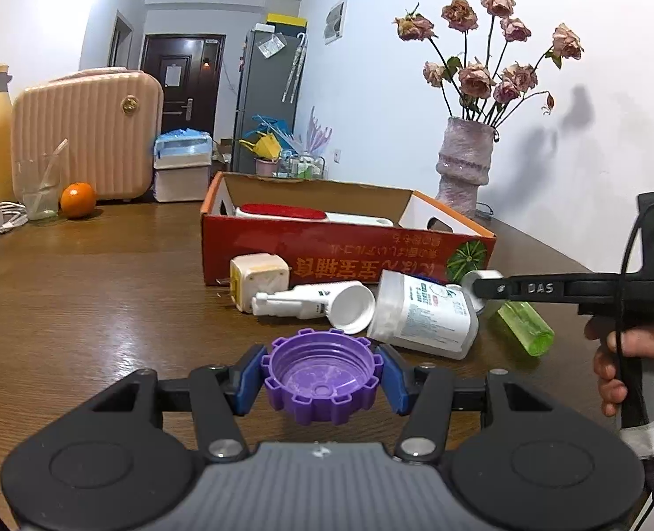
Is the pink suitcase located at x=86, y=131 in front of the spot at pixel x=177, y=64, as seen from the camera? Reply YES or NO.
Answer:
YES.
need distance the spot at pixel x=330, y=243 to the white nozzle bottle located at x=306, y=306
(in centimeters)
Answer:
7.2 cm.
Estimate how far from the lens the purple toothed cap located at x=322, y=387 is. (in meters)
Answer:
0.130 m.
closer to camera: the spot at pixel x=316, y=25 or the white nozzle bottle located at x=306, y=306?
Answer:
The white nozzle bottle located at x=306, y=306.
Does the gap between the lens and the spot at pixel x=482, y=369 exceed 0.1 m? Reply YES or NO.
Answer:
YES.
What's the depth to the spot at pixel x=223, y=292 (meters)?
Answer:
0.295 m.
